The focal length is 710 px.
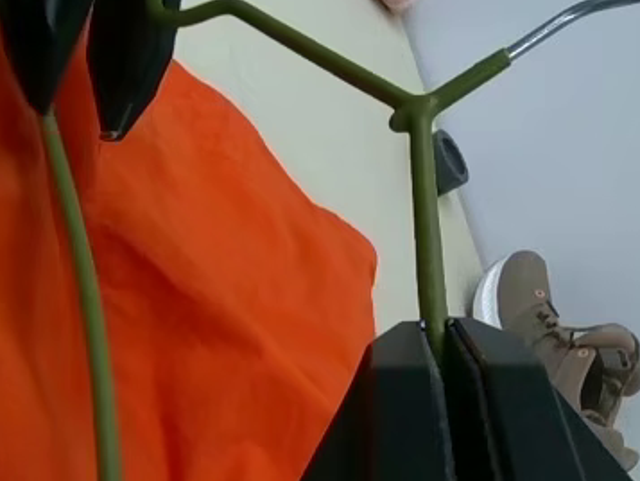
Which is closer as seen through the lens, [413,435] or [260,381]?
[413,435]

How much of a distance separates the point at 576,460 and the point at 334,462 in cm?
2.4

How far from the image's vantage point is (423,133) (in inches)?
4.54

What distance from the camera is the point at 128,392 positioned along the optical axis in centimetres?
26.2

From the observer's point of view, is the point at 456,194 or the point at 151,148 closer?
the point at 151,148

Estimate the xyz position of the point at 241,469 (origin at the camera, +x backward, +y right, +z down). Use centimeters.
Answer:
(-28.0, -3.1, 9.1)

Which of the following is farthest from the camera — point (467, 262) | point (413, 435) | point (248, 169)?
point (467, 262)

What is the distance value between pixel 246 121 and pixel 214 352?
19.5 cm

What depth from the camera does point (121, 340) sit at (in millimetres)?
269

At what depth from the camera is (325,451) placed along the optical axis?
72 mm

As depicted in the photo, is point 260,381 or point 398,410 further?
point 260,381

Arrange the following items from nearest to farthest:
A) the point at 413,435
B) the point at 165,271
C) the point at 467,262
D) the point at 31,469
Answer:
the point at 413,435, the point at 31,469, the point at 165,271, the point at 467,262

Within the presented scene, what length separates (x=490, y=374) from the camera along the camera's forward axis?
2.97 inches

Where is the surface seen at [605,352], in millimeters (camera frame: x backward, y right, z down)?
(-586, 244, 96)

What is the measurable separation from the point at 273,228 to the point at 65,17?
241 millimetres

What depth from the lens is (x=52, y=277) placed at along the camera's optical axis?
0.245 m

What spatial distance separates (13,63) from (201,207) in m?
0.163

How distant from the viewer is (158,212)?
1.004 feet

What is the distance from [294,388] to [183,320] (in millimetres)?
66

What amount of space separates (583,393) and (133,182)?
0.454m

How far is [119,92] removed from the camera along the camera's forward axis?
0.781ft

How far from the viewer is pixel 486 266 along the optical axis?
75.7 centimetres

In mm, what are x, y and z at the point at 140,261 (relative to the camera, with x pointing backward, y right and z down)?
(-284, -70, 8)
